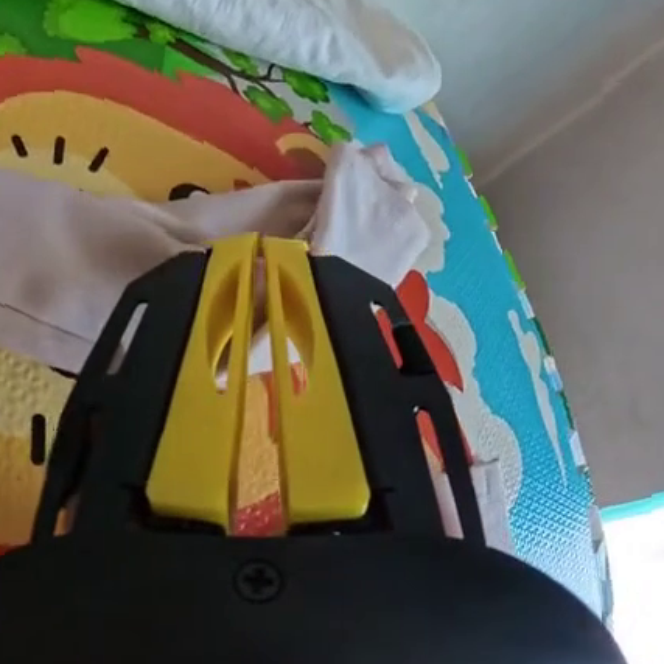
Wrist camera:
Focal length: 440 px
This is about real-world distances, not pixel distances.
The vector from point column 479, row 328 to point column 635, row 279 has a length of 124 cm.
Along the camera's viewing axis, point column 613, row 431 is 139 cm out.
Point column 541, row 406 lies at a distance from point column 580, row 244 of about 125 cm.
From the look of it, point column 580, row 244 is 143 cm from the camera.
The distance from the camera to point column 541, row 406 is 44 cm.
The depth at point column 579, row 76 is 113 cm.
